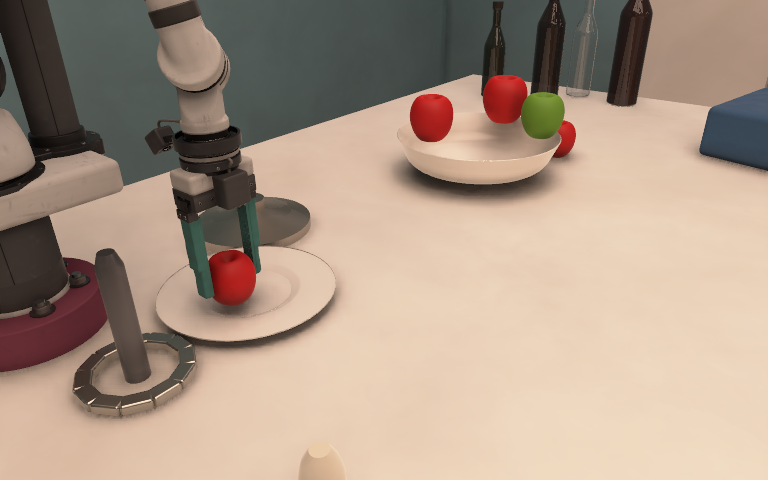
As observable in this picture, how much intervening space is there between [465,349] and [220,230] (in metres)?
0.419

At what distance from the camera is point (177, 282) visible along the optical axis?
74.1cm

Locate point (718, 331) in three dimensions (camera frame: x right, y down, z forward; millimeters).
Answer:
(377, 103, 652)

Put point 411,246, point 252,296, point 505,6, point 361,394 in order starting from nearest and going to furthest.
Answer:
1. point 361,394
2. point 252,296
3. point 411,246
4. point 505,6

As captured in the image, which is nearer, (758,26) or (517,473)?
(517,473)

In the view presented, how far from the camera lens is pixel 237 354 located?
628mm

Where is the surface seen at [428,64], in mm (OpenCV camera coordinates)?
(251, -989, 3264)

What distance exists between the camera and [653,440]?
51.2 cm

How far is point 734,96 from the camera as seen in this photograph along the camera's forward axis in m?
1.987

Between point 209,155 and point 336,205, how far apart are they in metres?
0.407

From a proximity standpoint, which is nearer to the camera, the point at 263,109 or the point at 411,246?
the point at 411,246

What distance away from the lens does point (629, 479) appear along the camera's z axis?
0.476 m

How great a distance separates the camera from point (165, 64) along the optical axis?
0.549 metres

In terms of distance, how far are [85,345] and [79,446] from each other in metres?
0.159

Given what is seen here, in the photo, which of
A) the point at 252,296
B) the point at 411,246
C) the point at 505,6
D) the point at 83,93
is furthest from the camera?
the point at 505,6

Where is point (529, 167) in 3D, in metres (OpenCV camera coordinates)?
(0.246, -0.122, 0.978)

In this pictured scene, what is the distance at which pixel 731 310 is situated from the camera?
688 mm

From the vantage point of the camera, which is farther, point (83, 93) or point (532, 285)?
point (83, 93)

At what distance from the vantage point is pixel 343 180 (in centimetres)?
108.1

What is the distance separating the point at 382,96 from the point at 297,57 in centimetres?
63.9

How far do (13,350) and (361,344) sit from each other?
1.183 feet

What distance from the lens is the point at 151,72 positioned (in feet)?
6.601

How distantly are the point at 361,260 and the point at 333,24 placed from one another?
2074mm
